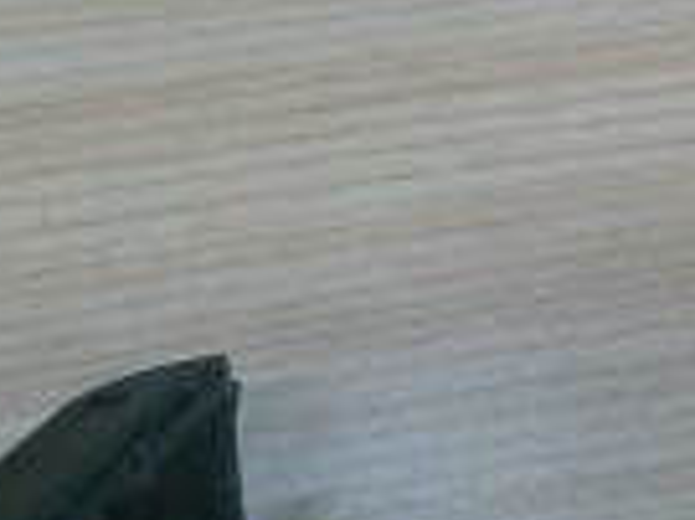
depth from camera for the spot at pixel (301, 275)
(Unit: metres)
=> 0.12 m
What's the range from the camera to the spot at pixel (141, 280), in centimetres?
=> 13 cm
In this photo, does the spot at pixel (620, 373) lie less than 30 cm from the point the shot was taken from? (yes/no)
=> Yes
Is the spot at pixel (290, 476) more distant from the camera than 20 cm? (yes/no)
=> No
